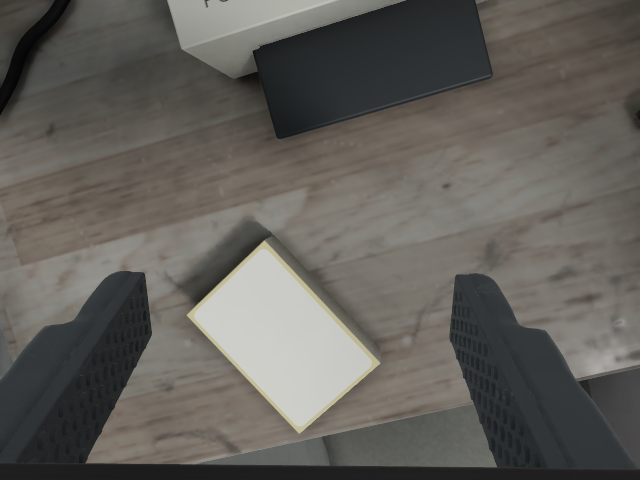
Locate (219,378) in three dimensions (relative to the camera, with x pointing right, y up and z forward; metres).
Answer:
(-0.053, -0.074, 0.314)

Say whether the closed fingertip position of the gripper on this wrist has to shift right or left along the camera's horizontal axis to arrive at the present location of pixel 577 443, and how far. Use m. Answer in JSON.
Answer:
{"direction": "right", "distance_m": 0.047}

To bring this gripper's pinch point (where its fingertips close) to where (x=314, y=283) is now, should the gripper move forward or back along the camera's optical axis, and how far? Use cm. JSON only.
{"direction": "forward", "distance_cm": 12.9}

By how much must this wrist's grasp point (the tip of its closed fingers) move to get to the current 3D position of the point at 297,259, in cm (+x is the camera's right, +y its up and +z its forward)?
(-0.6, 0.8, 13.9)

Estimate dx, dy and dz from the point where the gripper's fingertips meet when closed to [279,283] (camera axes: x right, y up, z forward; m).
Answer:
(-0.014, -0.003, 0.117)

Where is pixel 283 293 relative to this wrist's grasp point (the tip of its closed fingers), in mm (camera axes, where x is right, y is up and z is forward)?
(-12, -7, 117)

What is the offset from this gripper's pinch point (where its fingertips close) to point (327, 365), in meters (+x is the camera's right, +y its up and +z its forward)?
(0.009, -0.042, 0.119)

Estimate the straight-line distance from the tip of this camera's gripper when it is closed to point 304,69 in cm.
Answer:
12.0

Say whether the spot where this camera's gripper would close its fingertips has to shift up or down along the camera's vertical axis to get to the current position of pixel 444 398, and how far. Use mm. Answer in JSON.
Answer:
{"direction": "down", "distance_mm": 63}

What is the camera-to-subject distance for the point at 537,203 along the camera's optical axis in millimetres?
285

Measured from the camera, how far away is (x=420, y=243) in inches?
11.56

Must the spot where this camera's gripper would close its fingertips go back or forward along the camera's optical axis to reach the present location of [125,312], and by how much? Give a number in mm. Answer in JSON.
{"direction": "back", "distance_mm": 19}

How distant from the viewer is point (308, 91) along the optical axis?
245mm

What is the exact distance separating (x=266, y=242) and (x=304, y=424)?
91 mm

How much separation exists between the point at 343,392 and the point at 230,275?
0.255 feet

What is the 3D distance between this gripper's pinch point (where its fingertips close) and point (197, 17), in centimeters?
11.8

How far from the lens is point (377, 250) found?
29.6cm

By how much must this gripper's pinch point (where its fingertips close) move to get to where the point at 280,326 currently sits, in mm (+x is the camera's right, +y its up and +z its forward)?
(-13, -23, 119)

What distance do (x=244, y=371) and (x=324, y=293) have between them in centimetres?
5.4

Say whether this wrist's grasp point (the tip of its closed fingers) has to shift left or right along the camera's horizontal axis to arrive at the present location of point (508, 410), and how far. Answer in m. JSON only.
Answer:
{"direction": "right", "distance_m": 0.041}
